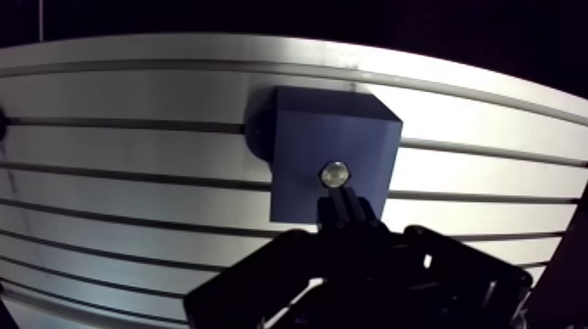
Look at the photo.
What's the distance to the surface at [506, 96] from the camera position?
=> 9.7 in
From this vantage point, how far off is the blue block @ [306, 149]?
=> 7.6 in
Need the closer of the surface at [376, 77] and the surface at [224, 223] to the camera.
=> The surface at [376, 77]
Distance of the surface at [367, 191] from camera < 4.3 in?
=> Nope
